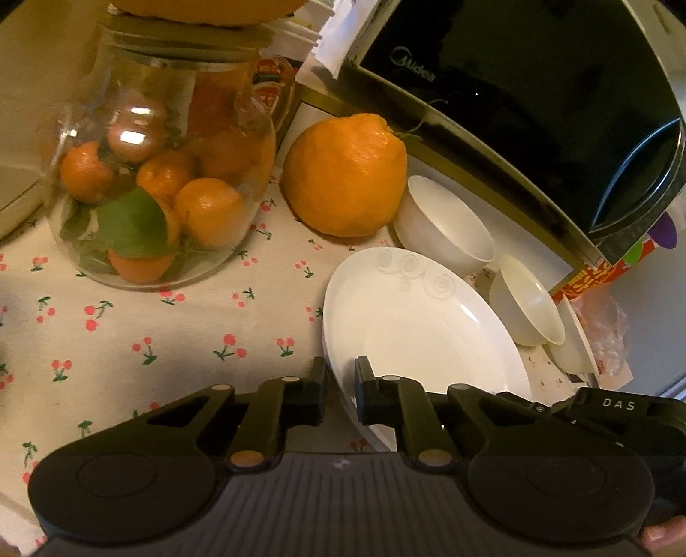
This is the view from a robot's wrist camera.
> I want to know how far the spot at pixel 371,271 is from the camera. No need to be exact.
21 cm
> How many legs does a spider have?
Eight legs
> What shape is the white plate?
Round
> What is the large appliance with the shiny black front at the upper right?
It is a Midea microwave.
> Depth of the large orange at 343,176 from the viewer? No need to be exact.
20 cm
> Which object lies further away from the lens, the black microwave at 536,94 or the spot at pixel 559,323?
the spot at pixel 559,323
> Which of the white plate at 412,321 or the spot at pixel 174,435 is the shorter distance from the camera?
the spot at pixel 174,435
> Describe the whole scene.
A black gripper is in front of a white plate on a pale cloth printed with small red cherries. Behind the plate are a large orange fruit, several white bowls and a black microwave. On the left is a clear jar holding small orange fruits and a green leaf.
